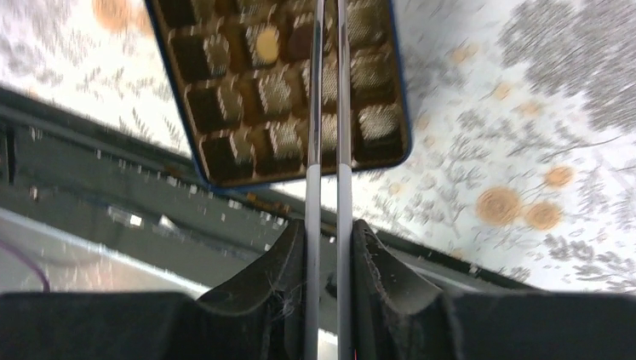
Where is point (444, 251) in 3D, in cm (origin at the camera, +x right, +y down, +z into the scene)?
(12.6, 7.1, 36.3)

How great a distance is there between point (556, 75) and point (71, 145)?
48.2 centimetres

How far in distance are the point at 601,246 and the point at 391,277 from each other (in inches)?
13.64

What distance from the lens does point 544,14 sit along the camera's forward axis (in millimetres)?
278

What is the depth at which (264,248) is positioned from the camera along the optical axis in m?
0.404

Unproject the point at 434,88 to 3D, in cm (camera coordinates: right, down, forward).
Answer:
(10.1, -7.9, 31.3)

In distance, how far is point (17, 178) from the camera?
441mm

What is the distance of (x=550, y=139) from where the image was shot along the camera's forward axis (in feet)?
1.005

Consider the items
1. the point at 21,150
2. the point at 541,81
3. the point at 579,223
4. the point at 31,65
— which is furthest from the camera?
the point at 21,150

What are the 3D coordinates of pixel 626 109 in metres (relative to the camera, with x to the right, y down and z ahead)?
(0.250, -0.057, 0.287)

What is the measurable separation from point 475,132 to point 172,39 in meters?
0.264

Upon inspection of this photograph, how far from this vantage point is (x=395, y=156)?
0.288 m

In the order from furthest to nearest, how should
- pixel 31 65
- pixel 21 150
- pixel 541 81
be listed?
pixel 21 150
pixel 31 65
pixel 541 81

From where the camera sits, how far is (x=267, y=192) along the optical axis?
38.3 centimetres

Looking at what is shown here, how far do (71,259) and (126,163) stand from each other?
0.166m

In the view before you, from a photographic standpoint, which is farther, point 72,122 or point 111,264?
point 111,264

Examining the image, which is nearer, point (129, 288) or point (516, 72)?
point (516, 72)

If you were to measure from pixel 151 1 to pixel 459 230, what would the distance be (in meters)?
0.330

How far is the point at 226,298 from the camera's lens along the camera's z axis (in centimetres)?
7.0

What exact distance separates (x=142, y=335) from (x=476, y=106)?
327 millimetres

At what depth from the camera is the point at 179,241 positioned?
422 mm

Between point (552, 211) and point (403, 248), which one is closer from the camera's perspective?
point (552, 211)

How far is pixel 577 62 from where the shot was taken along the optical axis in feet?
0.929
